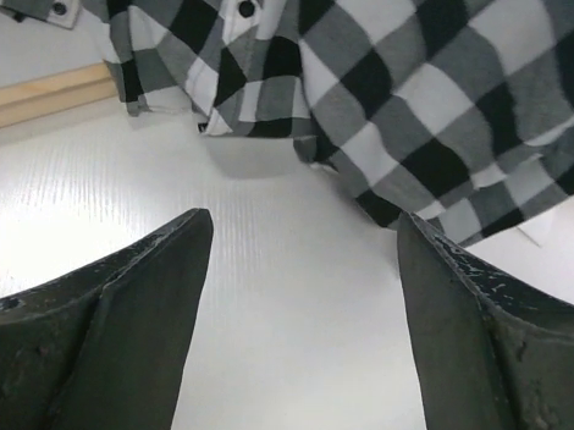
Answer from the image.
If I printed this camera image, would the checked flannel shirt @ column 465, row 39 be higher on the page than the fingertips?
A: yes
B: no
A

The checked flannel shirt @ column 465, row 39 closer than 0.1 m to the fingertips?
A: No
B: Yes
A

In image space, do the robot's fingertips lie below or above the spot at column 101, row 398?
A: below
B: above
B

